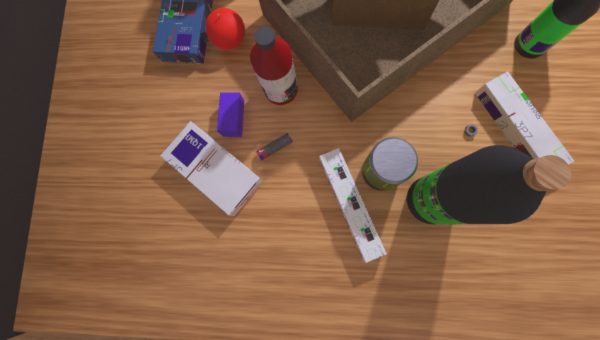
I wonder if the battery at <274, 146> is further away from the camera than the bottle at <274, 66>.
A: No
B: Yes
Answer:
B
Compute the depth of the spot at <341, 168> in camera coordinates.
A: 281 millimetres
B: 141 millimetres
C: 560 millimetres
D: 1115 millimetres
Answer:
C
Would the spot at <376, 148> be more than 600 millimetres from the camera in this shot?
A: No
B: Yes
Answer:
A
Tell me the distance from the viewpoint to the spot at <361, 151>.
A: 343 millimetres
B: 196 millimetres
C: 602 millimetres
D: 1055 millimetres
Answer:
C
At what distance from the camera does the box at <520, 119> appear?
A: 2041 millimetres
B: 549 millimetres
C: 1059 millimetres
D: 285 millimetres
Answer:
B
Determine the distance from the spot at <341, 168> to the battery at <274, 146>.
A: 133 millimetres
B: 245 millimetres
Answer:
A
What's the z-distance of the spot at <409, 19> from the camera?
A: 606 millimetres
B: 1000 millimetres
Answer:
A
